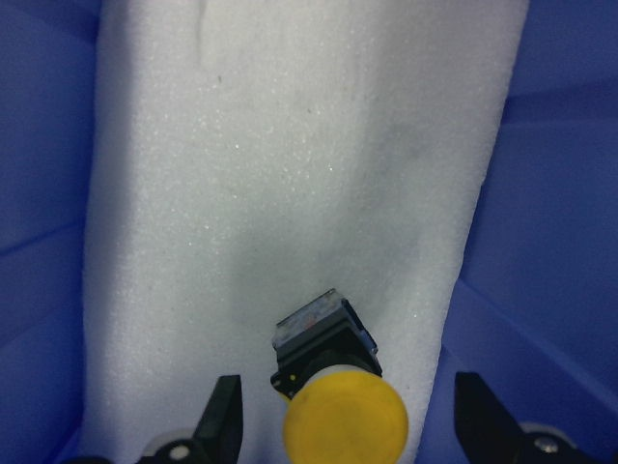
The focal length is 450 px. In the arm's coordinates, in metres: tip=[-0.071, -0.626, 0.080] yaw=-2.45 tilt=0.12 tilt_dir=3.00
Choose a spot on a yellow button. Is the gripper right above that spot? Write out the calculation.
Yellow button: at (346, 418)
Where the gripper would land: (346, 393)
Error right in the image ≈ -0.004 m
Error up in the image ≈ 0.006 m (measured in the arm's xy plane; from this camera angle, the point appears below the landing spot)
Image right, in the arm's axes = (cos(yaw), sin(yaw)) = (cos(-2.45), sin(-2.45)) = (-0.770, -0.638)
Image up, in the arm's axes = (-sin(yaw), cos(yaw)) = (0.638, -0.770)
Move = error right · image right + error up · image up = -0.004 · (-0.770, -0.638) + 0.006 · (0.638, -0.770) = (0.007, -0.002) m
Goal = tip + move = (-0.071, -0.626) + (0.007, -0.002) = (-0.064, -0.628) m
Distance to move = √(0.007² + (-0.002)²) = 0.007 m
Lined up (within 0.02 m)? 0.007 < 0.02, so yes
